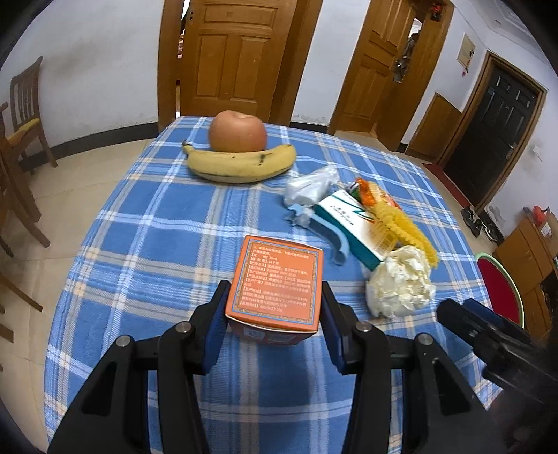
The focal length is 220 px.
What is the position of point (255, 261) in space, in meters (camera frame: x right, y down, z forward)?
(-0.011, 0.015, 0.108)

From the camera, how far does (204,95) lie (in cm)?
144.4

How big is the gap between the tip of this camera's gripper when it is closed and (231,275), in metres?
0.05

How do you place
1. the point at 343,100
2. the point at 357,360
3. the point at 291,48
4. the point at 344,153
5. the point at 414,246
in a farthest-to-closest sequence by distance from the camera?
1. the point at 343,100
2. the point at 291,48
3. the point at 344,153
4. the point at 414,246
5. the point at 357,360

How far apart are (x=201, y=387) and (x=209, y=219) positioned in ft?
0.48

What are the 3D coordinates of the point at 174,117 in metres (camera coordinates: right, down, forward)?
(-0.787, -0.872, 1.343)

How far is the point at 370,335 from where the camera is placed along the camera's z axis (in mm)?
70

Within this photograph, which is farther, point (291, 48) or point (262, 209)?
point (291, 48)

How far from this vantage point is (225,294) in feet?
0.33

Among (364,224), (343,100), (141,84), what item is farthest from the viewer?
(343,100)

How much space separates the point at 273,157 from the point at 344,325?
0.659ft

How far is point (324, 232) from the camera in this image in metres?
0.21

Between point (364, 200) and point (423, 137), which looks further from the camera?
point (423, 137)

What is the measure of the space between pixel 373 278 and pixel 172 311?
161 millimetres

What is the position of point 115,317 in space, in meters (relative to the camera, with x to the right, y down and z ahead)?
(-0.124, 0.066, 0.119)

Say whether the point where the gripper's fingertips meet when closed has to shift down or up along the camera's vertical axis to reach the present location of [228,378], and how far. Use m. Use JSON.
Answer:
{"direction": "down", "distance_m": 0.064}

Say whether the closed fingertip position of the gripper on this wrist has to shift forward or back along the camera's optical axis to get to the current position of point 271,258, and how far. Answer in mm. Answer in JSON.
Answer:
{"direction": "back", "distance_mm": 21}

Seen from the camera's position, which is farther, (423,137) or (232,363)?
(423,137)

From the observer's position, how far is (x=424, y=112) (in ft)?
5.45

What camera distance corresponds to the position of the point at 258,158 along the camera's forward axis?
22.5 centimetres

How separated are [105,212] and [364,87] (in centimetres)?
231.0

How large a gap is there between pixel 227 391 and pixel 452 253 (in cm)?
34.1

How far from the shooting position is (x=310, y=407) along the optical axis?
11.0 centimetres

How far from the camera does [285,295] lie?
99mm

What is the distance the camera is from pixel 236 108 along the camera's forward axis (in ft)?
5.08

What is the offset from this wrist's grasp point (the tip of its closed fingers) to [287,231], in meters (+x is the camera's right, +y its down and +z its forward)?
(0.011, -0.034, 0.079)

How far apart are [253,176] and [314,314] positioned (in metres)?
0.17
